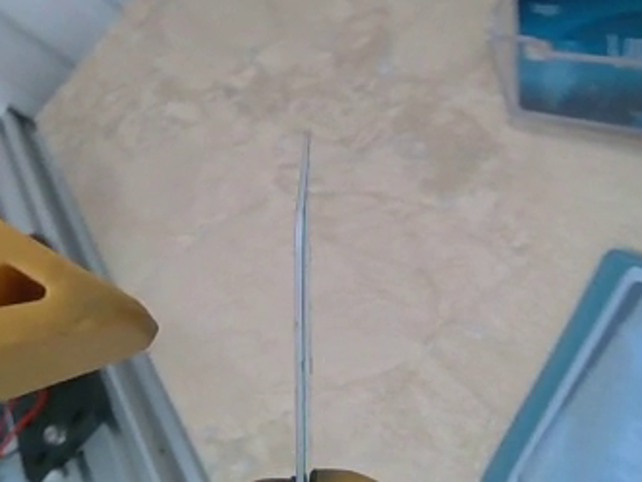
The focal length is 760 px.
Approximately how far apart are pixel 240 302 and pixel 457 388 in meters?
0.144

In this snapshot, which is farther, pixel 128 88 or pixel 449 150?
pixel 128 88

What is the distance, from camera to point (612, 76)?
30.0 centimetres

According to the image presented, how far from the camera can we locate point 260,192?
446 mm

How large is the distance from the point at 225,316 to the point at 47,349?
13.26 inches

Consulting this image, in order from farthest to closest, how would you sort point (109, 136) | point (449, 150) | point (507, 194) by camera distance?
point (109, 136)
point (449, 150)
point (507, 194)

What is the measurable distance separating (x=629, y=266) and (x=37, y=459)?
1.148 feet

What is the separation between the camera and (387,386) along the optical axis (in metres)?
0.335

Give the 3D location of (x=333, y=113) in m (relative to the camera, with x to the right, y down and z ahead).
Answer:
(0.007, -0.073, 0.436)

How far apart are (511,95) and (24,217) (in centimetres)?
43.2

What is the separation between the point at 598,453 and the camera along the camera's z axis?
0.864ft

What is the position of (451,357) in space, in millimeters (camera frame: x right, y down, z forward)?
(55, 49, 321)

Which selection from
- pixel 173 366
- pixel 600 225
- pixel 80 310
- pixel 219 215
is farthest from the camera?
pixel 219 215

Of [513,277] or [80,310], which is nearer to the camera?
[80,310]

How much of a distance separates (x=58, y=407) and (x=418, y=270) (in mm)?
245

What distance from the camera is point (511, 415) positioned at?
0.295 meters

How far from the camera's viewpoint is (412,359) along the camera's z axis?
0.333 m

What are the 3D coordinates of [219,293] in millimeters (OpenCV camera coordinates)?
(-58, 29, 430)

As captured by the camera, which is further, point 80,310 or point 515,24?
point 515,24

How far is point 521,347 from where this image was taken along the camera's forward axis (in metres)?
0.304

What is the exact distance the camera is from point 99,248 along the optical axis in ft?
1.729

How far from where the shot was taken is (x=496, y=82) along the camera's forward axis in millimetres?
371

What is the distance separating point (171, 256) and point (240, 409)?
12.9 cm
